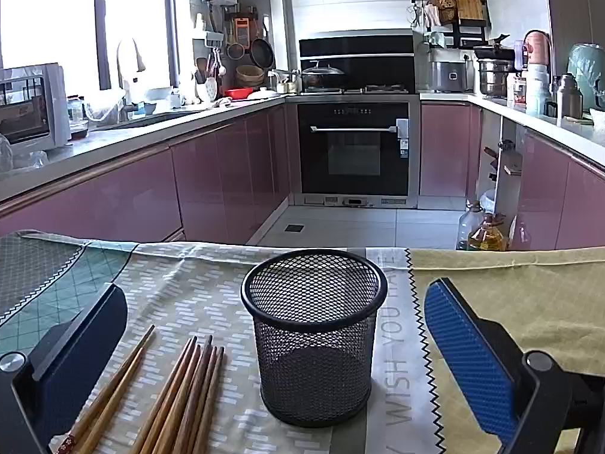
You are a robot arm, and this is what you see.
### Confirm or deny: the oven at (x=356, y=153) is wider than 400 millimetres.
yep

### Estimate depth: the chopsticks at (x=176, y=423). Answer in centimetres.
21.0 centimetres

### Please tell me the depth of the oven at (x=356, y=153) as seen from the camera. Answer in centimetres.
243.5 centimetres

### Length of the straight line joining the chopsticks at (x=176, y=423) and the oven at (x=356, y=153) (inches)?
92.1 inches

